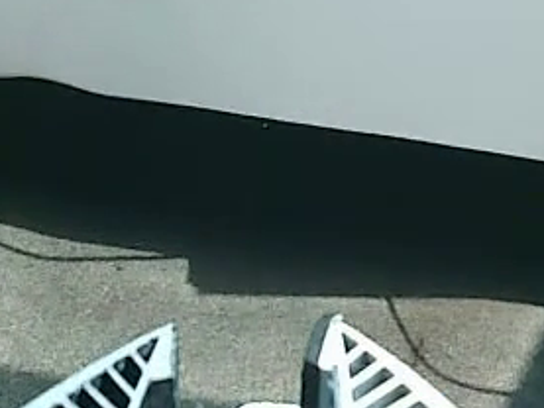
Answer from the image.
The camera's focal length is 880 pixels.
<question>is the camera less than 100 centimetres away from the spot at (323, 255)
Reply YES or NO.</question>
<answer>YES</answer>
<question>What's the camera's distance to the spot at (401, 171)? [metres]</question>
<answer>About 0.526 metres.</answer>
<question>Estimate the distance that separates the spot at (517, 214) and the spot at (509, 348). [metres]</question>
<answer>About 0.093 metres apart.</answer>
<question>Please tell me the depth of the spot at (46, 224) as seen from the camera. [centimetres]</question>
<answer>Roughly 48.3 centimetres.</answer>
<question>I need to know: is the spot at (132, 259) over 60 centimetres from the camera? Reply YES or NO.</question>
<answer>NO</answer>
